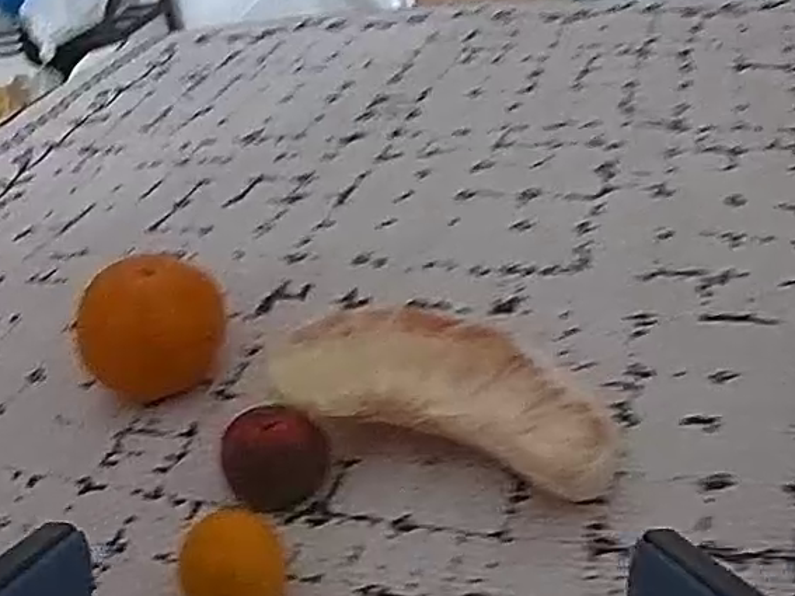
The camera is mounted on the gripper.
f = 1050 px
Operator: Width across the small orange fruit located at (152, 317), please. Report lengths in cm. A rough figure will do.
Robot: 4 centimetres
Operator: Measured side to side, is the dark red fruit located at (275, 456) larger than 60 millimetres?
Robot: No
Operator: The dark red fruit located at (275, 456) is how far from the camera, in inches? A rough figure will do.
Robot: 9 inches
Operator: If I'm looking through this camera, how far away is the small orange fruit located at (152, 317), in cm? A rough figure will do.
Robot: 27 centimetres
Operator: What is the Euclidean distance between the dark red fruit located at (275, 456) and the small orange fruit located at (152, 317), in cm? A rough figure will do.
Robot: 6 centimetres
